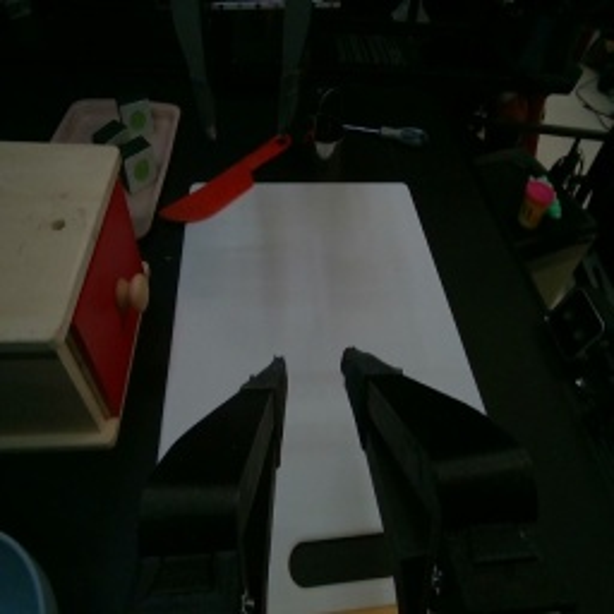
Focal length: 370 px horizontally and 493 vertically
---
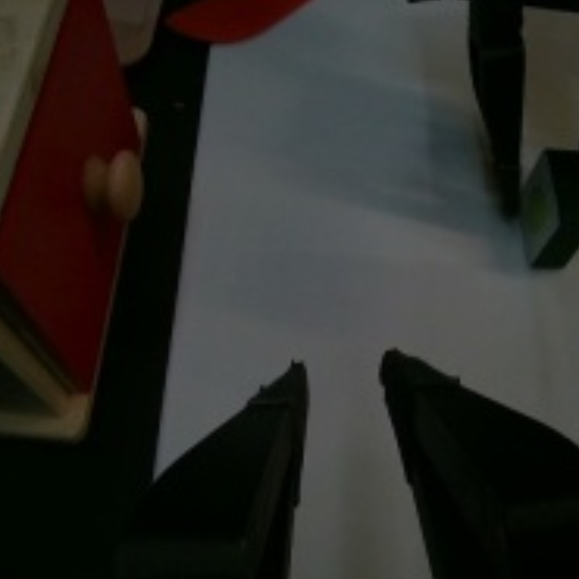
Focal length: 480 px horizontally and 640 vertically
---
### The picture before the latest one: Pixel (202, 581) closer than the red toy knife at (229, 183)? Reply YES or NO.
YES

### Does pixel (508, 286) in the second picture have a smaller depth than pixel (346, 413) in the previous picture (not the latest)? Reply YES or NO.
YES

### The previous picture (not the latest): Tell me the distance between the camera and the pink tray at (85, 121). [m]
0.502

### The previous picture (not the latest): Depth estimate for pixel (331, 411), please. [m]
0.315

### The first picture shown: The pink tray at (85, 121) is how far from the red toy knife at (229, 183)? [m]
0.227

